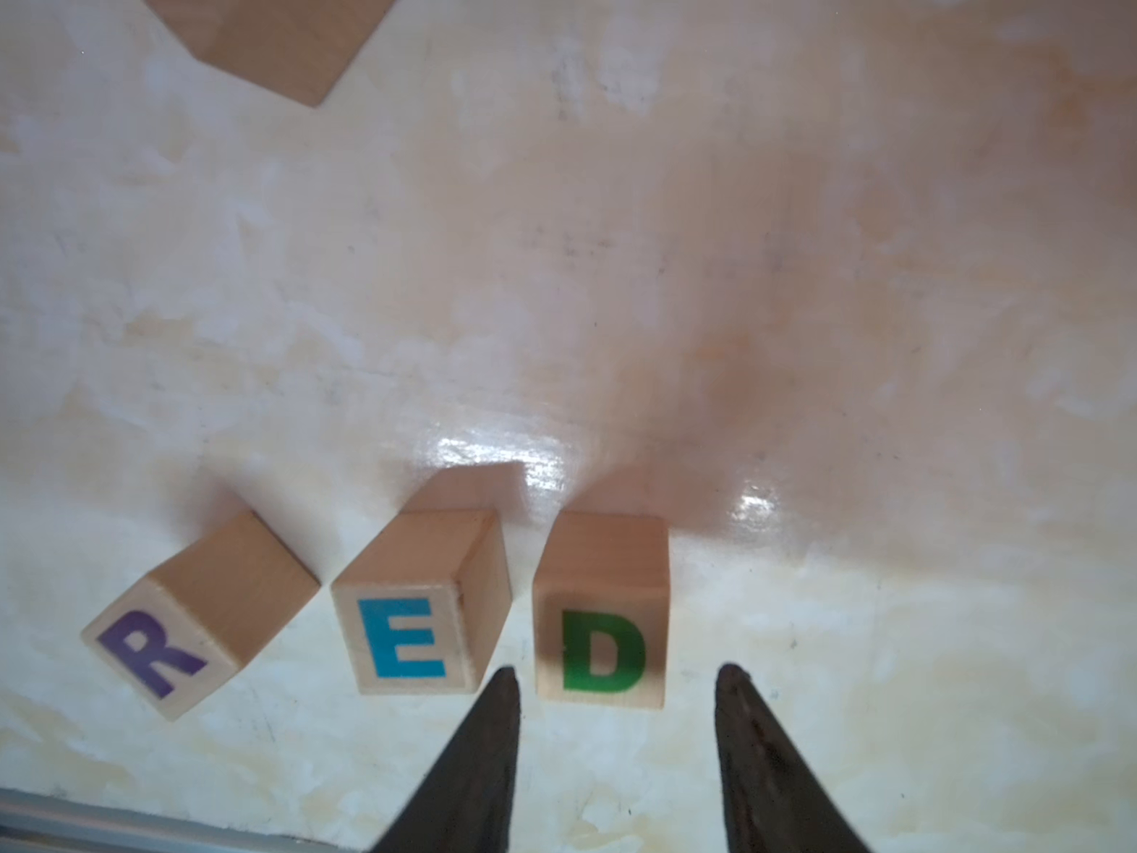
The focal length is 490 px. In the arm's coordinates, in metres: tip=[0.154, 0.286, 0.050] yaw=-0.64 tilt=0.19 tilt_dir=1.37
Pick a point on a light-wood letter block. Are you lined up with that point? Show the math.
Light-wood letter block: pixel (192, 622)
Spot straight below the gripper: (614, 663)
Error right in the picture ≈ -0.097 m
Error up in the picture ≈ 0.004 m
Picture right, in the arm's axes = (cos(yaw), sin(yaw)) = (cos(-0.64), sin(-0.64)) = (0.802, -0.597)
Picture up, in the arm's axes = (-sin(yaw), cos(yaw)) = (0.597, 0.802)
Move = error right × picture right + error up × picture up = -0.097 × (0.802, -0.597) + 0.004 × (0.597, 0.802) = (-0.075, 0.061) m
Target = tip + move = (0.154, 0.286) + (-0.075, 0.061) = (0.079, 0.347) m
Distance to move = √((-0.075)² + 0.061²) = 0.097 m
Lined up (within 0.02 m)? 0.097 ≥ 0.02, so no
